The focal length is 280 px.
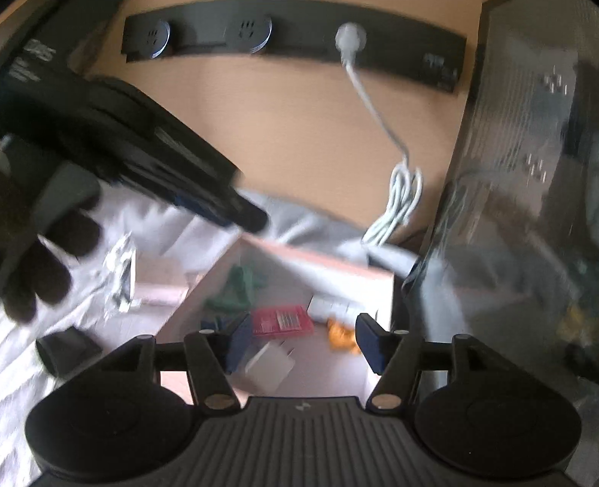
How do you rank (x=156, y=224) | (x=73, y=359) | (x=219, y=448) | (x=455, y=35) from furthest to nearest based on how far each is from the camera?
(x=156, y=224)
(x=455, y=35)
(x=73, y=359)
(x=219, y=448)

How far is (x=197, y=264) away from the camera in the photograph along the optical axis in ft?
1.275

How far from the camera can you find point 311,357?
0.288 meters

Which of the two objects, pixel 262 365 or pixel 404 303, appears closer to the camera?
pixel 262 365

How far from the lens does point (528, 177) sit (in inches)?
5.73

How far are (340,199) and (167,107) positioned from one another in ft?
0.978

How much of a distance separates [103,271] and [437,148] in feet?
1.625

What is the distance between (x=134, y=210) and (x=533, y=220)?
459 mm

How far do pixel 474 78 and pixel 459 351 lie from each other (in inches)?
10.72

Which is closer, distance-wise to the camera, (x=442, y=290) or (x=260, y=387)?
(x=260, y=387)

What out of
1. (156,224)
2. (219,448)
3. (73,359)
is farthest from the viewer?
(156,224)

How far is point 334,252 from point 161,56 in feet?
1.264

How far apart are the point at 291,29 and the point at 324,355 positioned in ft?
1.260

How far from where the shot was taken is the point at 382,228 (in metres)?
0.362

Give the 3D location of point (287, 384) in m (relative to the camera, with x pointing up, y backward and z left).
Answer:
(-0.139, -0.257, 0.013)

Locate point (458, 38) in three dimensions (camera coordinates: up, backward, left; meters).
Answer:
(0.249, -0.234, -0.189)

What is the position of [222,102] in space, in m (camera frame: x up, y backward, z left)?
(0.197, -0.350, 0.108)

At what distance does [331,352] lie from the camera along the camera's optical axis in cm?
29.5

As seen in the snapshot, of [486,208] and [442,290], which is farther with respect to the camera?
[442,290]

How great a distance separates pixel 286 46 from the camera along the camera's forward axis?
28.8 cm

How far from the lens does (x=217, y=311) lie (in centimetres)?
31.0

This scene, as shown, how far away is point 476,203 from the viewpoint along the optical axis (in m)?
0.253

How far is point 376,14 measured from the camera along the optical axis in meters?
0.244
